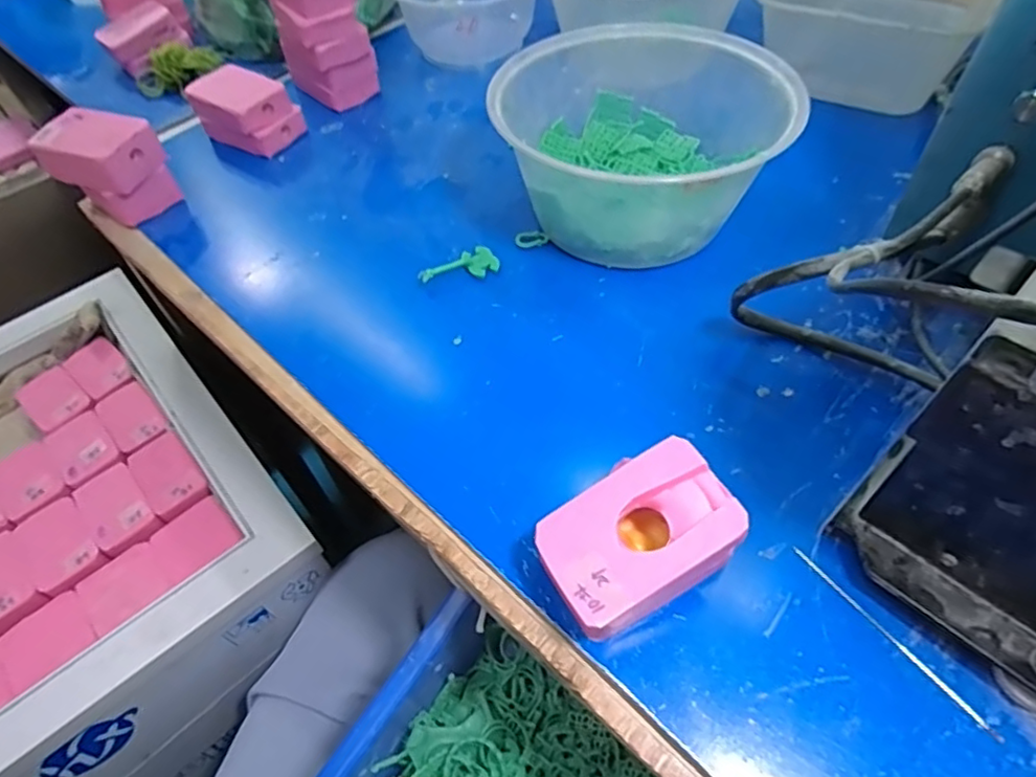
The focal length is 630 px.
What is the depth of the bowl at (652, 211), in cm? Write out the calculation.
Edges: (486, 112), (809, 112)
Real size across the line of sight ≈ 19.4 cm
Size in pixels = 809 - 486 = 323 px
Depth = focal length * real size / size in pixels = 630 * 19.4 / 323 = 37.8 cm
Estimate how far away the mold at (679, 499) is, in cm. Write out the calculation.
Edges: (556, 589), (722, 484)
Real size across the line of sight ≈ 7.6 cm
Size in pixels = sqrt((722 - 556)^2 + (589 - 484)^2) = 196 px
Depth = focal length * real size / size in pixels = 630 * 7.6 / 196 = 24.4 cm
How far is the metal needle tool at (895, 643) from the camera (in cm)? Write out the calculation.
Edges: (795, 547), (1001, 740)
Real size across the line of sight ≈ 10.7 cm
Size in pixels = sqrt((1001 - 795)^2 + (740 - 547)^2) = 282 px
Depth = focal length * real size / size in pixels = 630 * 10.7 / 282 = 23.9 cm
